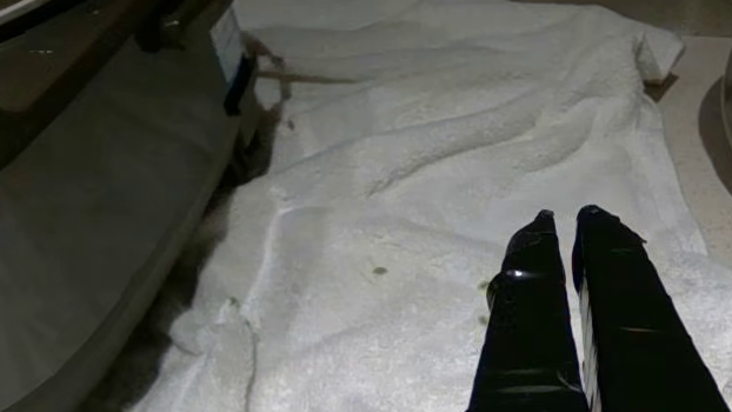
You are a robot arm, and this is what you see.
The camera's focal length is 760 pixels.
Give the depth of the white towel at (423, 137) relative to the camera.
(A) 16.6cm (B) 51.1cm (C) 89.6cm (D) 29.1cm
(B) 51.1cm
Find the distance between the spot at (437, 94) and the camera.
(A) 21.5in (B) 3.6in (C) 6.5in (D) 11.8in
(A) 21.5in
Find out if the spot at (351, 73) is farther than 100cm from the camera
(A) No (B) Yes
(A) No
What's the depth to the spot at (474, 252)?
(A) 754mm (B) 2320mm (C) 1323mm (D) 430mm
(D) 430mm
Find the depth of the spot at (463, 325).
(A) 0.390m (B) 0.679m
(A) 0.390m
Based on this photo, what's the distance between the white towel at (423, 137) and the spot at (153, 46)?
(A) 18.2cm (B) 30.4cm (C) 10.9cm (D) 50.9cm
(A) 18.2cm
